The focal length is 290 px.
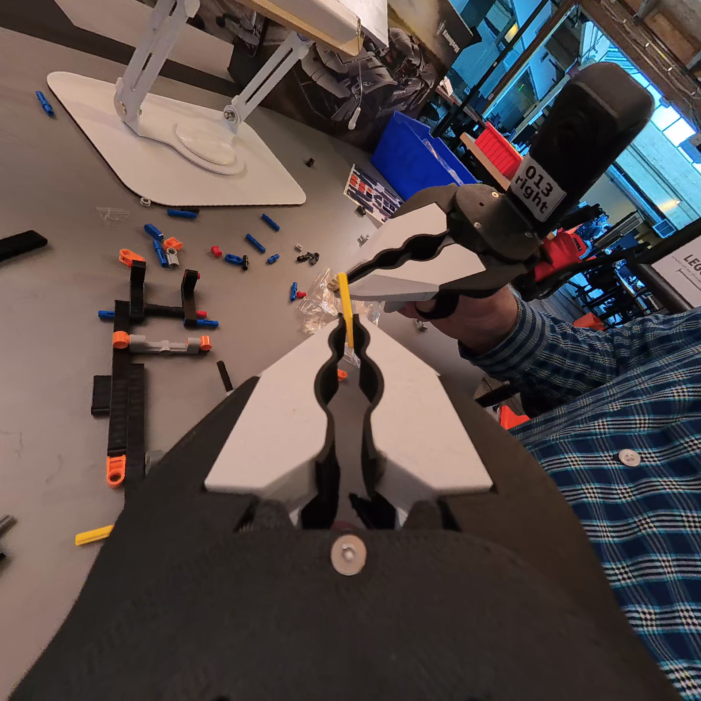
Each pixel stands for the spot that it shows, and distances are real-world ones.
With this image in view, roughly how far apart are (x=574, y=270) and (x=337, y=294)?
7.315ft

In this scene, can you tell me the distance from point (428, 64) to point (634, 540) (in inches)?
30.64

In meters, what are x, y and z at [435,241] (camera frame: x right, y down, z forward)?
(0.058, -0.075, 0.202)

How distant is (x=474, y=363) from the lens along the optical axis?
35.2 cm

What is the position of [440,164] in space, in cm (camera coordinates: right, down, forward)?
(17.8, -36.9, 58.4)

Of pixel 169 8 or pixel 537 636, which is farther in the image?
pixel 169 8

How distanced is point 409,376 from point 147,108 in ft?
1.368

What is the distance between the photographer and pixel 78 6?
349 mm

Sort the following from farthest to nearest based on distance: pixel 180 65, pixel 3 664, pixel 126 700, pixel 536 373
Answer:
pixel 180 65 > pixel 536 373 > pixel 3 664 > pixel 126 700

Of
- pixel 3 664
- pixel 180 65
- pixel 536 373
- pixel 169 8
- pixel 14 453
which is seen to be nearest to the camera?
pixel 3 664

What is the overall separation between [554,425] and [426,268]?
210 millimetres

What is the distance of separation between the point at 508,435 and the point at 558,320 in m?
0.354

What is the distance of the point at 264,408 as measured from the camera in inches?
3.28

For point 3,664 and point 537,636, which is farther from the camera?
point 3,664

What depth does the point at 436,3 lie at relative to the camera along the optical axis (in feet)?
1.596

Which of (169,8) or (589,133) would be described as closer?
(589,133)

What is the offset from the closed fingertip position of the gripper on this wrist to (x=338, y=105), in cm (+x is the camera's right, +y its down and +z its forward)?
(-2.3, -44.8, 40.6)

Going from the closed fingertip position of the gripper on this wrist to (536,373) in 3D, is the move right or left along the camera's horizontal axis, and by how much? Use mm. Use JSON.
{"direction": "right", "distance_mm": 215}

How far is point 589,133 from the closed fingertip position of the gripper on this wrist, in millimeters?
162

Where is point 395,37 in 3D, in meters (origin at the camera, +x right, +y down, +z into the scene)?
(0.078, -0.534, 0.502)

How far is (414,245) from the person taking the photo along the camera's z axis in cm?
20.2

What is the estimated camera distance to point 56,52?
29.0 cm

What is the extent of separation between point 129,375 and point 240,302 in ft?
0.356

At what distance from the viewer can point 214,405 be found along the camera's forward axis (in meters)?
0.206

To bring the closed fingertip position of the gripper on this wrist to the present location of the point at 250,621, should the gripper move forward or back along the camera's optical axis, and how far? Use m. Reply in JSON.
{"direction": "back", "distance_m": 0.110}

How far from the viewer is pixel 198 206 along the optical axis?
0.964ft

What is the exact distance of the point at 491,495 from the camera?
0.062 meters
